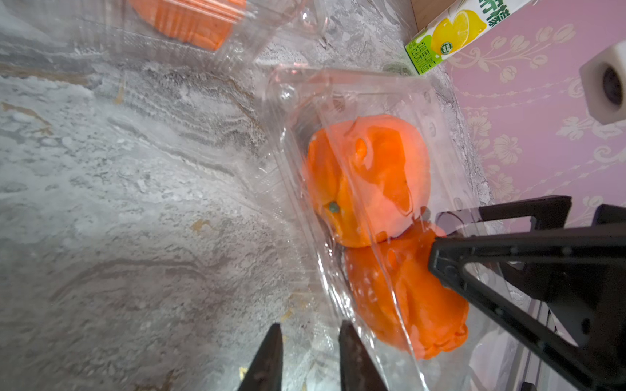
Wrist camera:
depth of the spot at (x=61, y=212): 94 mm
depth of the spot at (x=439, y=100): 366 mm
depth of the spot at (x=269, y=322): 133 mm
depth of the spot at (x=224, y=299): 122 mm
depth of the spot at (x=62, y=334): 87 mm
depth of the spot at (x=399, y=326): 129 mm
